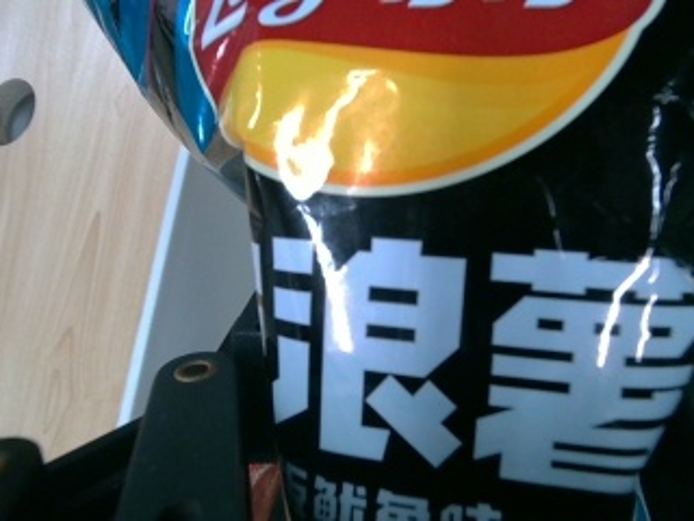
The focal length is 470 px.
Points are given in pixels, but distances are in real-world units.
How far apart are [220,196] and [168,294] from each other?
0.045m

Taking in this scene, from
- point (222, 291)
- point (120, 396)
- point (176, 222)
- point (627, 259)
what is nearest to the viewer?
point (627, 259)

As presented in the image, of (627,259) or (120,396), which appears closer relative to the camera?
(627,259)

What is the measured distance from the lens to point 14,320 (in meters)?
0.306

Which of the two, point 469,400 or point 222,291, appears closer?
point 469,400

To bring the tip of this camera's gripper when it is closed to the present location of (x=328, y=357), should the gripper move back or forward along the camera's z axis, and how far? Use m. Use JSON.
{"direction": "back", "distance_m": 0.048}

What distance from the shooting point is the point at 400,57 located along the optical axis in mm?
57

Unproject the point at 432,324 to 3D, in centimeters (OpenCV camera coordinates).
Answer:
(1.1, 0.8, 6.0)

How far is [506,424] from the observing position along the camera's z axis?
0.200 feet

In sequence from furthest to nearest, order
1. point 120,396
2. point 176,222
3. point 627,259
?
point 120,396 → point 176,222 → point 627,259

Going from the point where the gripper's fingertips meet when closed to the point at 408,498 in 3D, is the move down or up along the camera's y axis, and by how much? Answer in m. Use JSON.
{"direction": "down", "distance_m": 0.027}

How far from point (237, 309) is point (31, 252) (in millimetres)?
183

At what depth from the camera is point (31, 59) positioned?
13.49 inches

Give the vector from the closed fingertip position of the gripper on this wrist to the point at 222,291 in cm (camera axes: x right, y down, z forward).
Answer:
(-6.9, 0.6, 9.1)

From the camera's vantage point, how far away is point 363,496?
69mm

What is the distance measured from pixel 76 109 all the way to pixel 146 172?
3.10 inches

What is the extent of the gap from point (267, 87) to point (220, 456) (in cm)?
4.8

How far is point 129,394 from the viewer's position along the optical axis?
0.557 feet

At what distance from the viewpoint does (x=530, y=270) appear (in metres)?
0.057

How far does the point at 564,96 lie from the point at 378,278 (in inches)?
1.23

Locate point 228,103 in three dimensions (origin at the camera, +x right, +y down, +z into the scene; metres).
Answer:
(-0.016, -0.021, 0.065)

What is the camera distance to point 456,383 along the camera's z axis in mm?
61

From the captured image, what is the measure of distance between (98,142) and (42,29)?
111mm

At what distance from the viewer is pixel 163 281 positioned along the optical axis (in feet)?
0.576

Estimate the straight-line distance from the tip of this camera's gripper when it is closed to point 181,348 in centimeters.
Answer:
11.2

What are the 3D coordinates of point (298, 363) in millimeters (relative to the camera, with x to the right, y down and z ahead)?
(-7, 14, 67)
